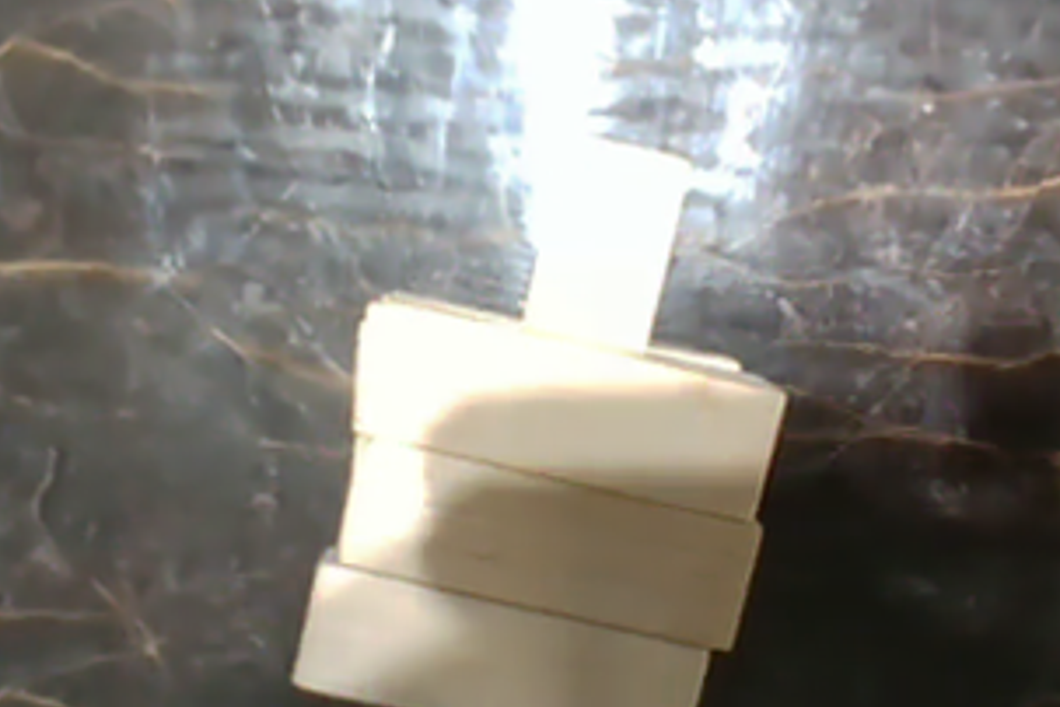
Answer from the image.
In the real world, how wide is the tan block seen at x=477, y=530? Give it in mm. Roughly 23 millimeters.
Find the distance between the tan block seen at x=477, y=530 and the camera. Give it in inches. It's about 11.5 inches away.
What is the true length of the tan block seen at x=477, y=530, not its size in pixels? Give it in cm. About 7.5 centimeters, I think.
